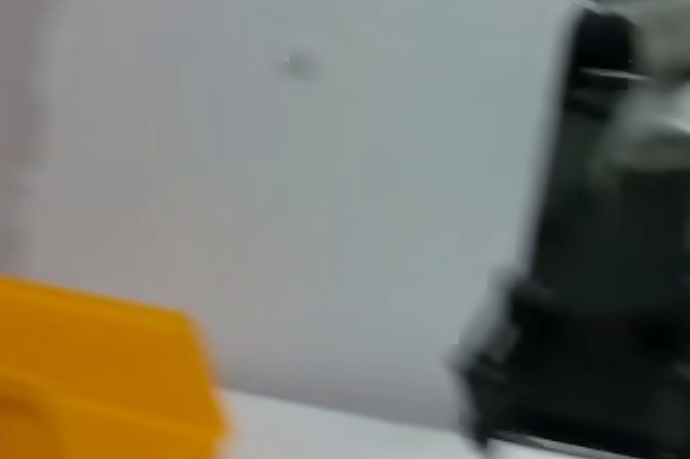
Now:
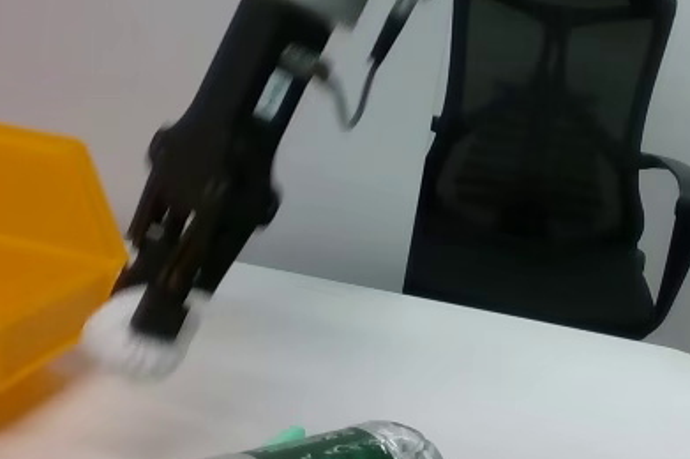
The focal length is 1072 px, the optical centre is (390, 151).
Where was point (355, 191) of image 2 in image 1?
[438, 333]
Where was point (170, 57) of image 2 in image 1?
[254, 204]
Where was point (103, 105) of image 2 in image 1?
[189, 252]
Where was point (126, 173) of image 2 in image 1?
[211, 319]
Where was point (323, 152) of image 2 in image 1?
[405, 294]
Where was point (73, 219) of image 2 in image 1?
[177, 393]
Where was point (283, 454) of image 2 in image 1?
out of view
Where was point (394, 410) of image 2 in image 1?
out of view
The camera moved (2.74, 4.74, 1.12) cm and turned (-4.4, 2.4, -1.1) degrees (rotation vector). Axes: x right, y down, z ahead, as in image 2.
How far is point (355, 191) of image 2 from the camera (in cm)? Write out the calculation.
Match in image 1: (438, 333)
Lens distortion: small
Corrected for the turn = (438, 333) rotated by (4.4, -2.4, 1.1) degrees = (390, 250)
Shift in y = 250 - 191 = 59 px
Pixels from centre = 250 - 151 = 99 px
Depth = (focal length × move down - pixels from centre × move ahead) / shift = (1072 × 4.74 - 99 × 1.12) / 59 = (5081.28 - 110.88) / 59 = 4970.4 / 59 = 84.2 cm
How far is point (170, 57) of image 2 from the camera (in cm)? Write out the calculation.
Match in image 1: (254, 204)
Lens distortion: small
Corrected for the turn = (254, 204) rotated by (4.4, -2.4, 1.1) degrees = (208, 119)
Shift in y = 119 - 57 = 62 px
Pixels from centre = 119 - 151 = -32 px
Depth = (focal length × move down - pixels from centre × move ahead) / shift = (1072 × 4.74 - (-32) × 1.12) / 62 = (5081.28 - (-35.84)) / 62 = 5117.12 / 62 = 82.5 cm
